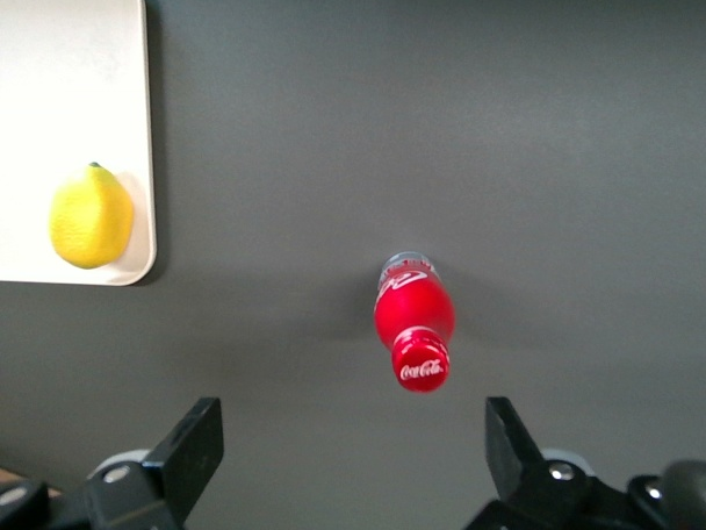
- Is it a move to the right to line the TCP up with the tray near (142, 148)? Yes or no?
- No
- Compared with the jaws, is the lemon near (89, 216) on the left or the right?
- Left
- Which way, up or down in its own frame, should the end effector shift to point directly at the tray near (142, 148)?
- Up
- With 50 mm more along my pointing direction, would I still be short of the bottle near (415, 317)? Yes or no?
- Yes
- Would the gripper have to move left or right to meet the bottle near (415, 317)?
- Right
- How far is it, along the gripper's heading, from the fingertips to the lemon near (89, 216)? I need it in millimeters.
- 195 mm
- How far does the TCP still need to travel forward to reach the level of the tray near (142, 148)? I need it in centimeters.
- 23.6 cm
